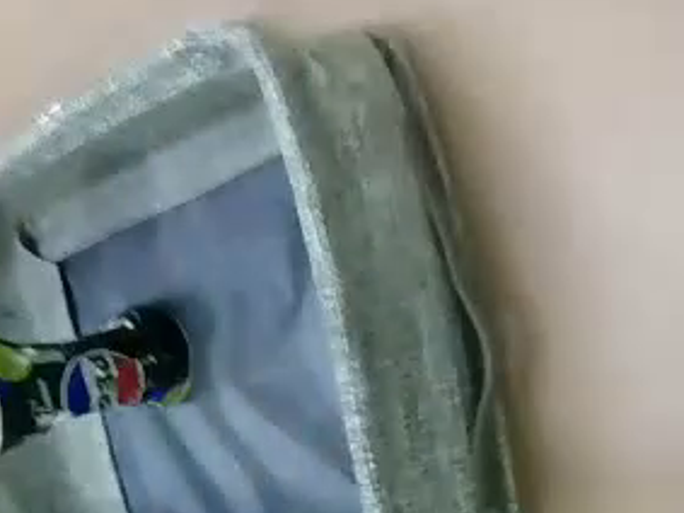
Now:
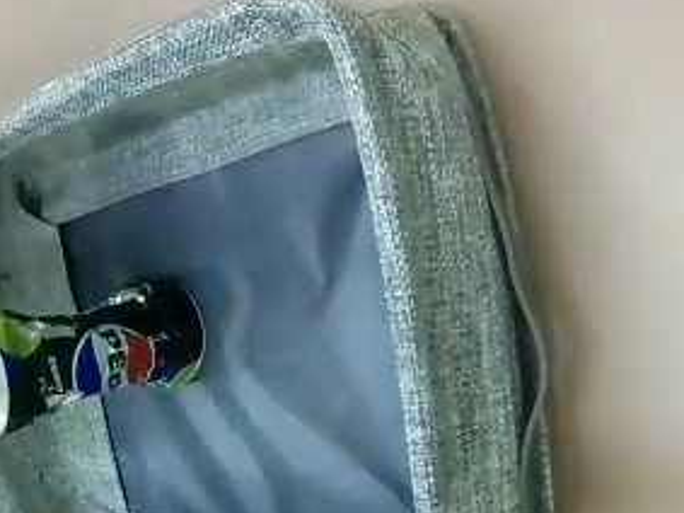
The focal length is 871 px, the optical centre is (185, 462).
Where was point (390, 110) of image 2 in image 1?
[315, 125]
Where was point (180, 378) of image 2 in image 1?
[170, 399]
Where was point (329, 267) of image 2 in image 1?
[298, 283]
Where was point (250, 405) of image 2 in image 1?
[238, 423]
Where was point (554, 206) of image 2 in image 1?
[496, 207]
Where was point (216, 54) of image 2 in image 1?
[167, 89]
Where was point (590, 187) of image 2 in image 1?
[528, 185]
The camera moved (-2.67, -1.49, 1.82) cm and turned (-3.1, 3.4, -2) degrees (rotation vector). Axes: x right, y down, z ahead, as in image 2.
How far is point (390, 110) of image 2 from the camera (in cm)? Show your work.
In image 1: (315, 125)
Lens distortion: too large to triangulate
Depth ≈ 21.0 cm
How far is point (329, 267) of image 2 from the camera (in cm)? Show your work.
In image 1: (298, 283)
Lens distortion: small
Corrected for the turn = (298, 283) rotated by (3.1, -3.4, 2) degrees = (254, 238)
Shift in x = 254 − 329 = -75 px
Pixels from centre = 254 − 185 = 69 px
Depth = (focal length × move right − pixels from centre × move ahead) ÷ shift = (871 × (-2.67) − 69 × 1.82) ÷ (-75) = (-2325.57 − 125.58) ÷ (-75) = -2451.15 ÷ (-75) = 32.7 cm
